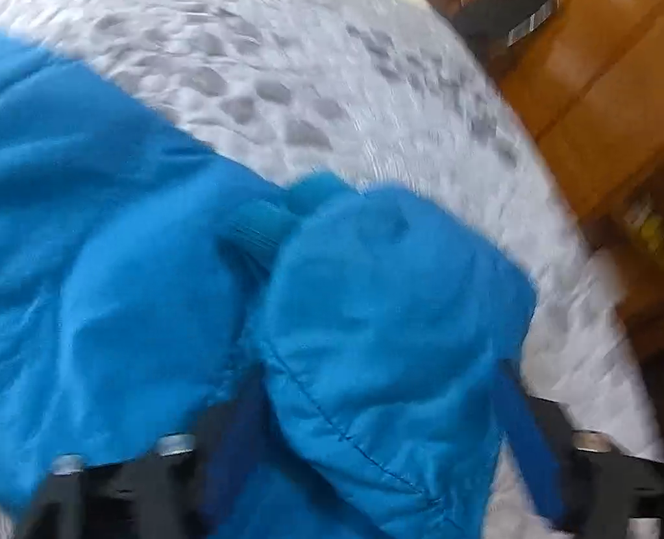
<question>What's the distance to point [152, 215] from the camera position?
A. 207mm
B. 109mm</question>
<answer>B. 109mm</answer>
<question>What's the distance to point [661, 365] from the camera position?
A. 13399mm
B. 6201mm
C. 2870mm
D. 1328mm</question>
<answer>D. 1328mm</answer>
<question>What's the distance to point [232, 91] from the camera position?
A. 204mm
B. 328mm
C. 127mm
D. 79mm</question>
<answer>A. 204mm</answer>
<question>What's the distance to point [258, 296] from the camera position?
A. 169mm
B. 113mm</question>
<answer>B. 113mm</answer>
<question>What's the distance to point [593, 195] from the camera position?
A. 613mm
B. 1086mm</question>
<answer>B. 1086mm</answer>
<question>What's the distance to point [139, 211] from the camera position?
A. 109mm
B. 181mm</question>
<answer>A. 109mm</answer>
